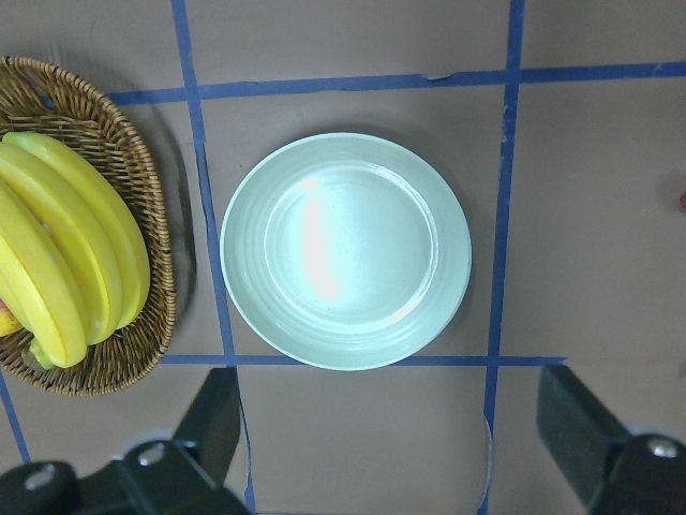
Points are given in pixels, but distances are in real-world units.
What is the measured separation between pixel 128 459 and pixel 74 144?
0.369m

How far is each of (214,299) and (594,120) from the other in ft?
1.104

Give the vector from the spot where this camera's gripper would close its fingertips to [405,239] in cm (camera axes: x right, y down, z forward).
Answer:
(3.2, -5.1, 24.0)

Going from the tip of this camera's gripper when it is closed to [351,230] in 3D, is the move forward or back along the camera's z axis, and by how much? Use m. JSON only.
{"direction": "forward", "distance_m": 0.242}

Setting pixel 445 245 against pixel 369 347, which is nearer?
pixel 445 245

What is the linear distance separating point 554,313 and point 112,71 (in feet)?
1.320

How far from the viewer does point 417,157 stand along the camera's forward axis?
359 mm

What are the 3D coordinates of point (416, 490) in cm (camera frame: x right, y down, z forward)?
(6.5, 23.5, 50.2)

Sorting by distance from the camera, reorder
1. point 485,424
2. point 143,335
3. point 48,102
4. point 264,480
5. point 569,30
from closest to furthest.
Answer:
point 569,30, point 48,102, point 143,335, point 485,424, point 264,480

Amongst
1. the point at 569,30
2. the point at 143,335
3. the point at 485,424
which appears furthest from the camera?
the point at 485,424

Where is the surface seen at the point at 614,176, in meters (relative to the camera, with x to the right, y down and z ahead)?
(0.199, -0.060, 0.378)

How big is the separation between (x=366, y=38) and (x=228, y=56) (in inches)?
4.00

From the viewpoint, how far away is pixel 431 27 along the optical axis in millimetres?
351

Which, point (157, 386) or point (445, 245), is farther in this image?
point (157, 386)

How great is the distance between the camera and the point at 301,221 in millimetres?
401

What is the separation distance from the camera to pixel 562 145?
0.373m

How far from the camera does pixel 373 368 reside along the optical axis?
454 mm

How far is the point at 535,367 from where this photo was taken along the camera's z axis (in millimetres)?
441

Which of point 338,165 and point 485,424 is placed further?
point 485,424

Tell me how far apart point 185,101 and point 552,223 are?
30.0 centimetres

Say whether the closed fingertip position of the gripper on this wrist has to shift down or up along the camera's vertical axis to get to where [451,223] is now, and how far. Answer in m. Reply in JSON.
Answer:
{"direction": "up", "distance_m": 0.063}

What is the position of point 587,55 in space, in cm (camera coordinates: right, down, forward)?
(16.5, -14.0, 35.0)

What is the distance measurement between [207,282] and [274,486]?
232mm

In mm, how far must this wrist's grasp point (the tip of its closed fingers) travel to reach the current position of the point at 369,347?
270

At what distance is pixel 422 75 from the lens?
14.30 inches

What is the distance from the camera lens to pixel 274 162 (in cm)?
37.4

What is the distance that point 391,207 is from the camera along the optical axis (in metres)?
0.391
